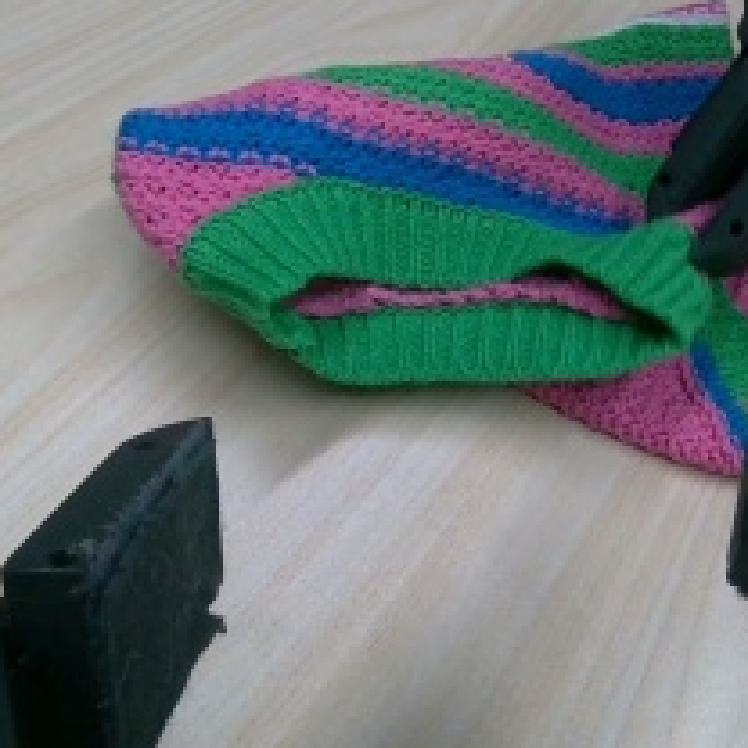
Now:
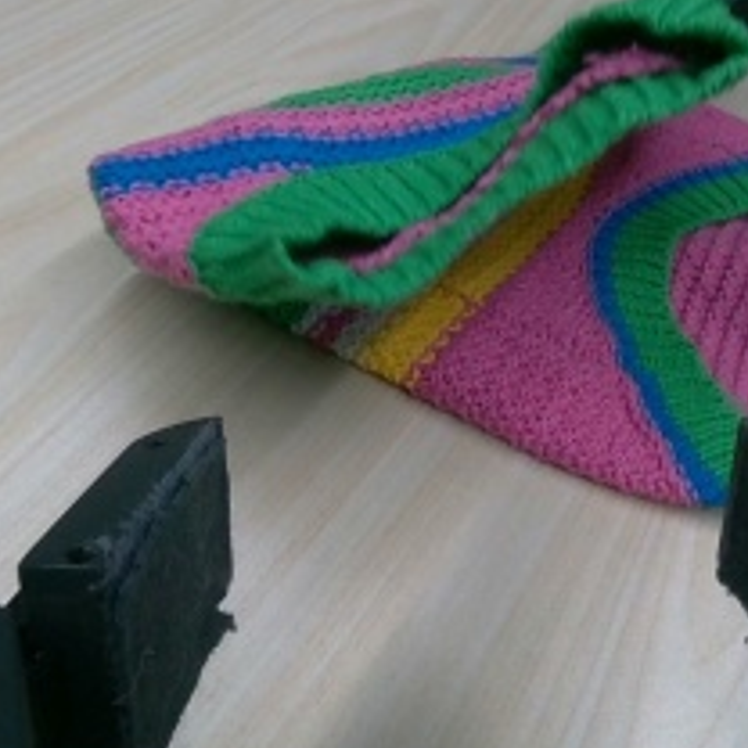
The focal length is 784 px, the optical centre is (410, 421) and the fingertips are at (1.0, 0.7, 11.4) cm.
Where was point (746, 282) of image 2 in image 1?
out of view
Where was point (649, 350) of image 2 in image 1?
[702, 323]
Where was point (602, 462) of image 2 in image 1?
[655, 431]
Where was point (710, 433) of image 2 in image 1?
out of view
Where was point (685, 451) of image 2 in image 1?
[739, 421]
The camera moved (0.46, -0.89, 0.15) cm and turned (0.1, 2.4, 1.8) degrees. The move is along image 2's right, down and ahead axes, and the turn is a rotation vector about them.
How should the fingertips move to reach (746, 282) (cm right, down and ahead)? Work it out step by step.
In image 1: out of view, so can't triangulate
Depth by eye ≈ 21.7 cm
Right of the camera = (x - centre x) · depth / focal length = (746 - 410) · 21.7 / 784 = 9.3 cm
Down from the camera = (y - centre y) · depth / focal length = (282 - 421) · 21.7 / 784 = -3.8 cm
From the fingertips = (right, down, depth) - fingertips = (9.3, -3.8, 21.7) - (1.0, 0.7, 11.4) = (8.3, -4.5, 10.3) cm
Is that point where the fingertips would close? no
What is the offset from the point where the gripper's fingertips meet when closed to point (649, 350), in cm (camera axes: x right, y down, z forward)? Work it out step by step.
In image 1: (702, 323)
Lens distortion: small
Corrected for the turn = (702, 323) rotated by (-0.1, -2.4, -1.8) degrees = (662, 317)
Shift in y = 317 - 350 = -33 px
Pixels from centre = 317 - 421 = -104 px
Depth = (focal length · move down - pixels from centre · move ahead) / shift = (784 · (-0.89) - (-104) · 0.15) / (-33) = (-697.76 - (-15.6)) / (-33) = -682.16 / (-33) = 20.7 cm
Right of the camera = (x - centre x) · depth / focal length = (649 - 410) · 20.7 / 784 = 6.3 cm
Down from the camera = (y - centre y) · depth / focal length = (350 - 421) · 20.7 / 784 = -1.9 cm
From the fingertips = (right, down, depth) - fingertips = (6.3, -1.9, 20.7) - (1.0, 0.7, 11.4) = (5.3, -2.6, 9.3) cm
Is that point where the fingertips would close? no
